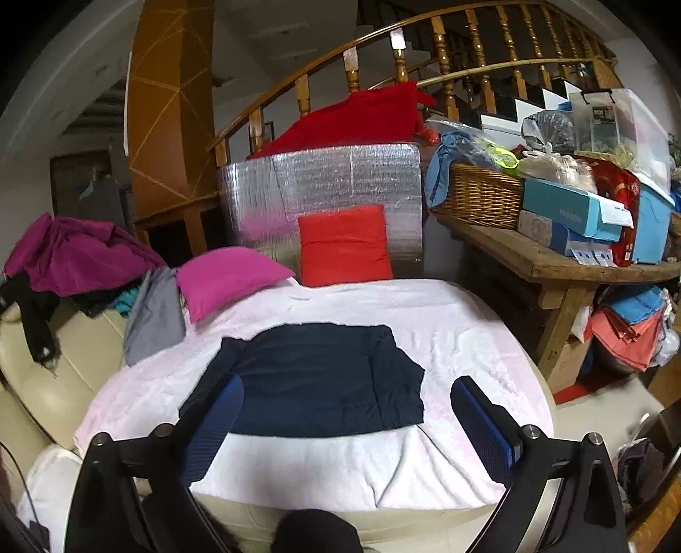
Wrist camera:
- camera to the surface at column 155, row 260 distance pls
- 95.3cm.
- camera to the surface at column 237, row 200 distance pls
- 116.7cm.
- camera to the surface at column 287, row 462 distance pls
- 39.4cm.
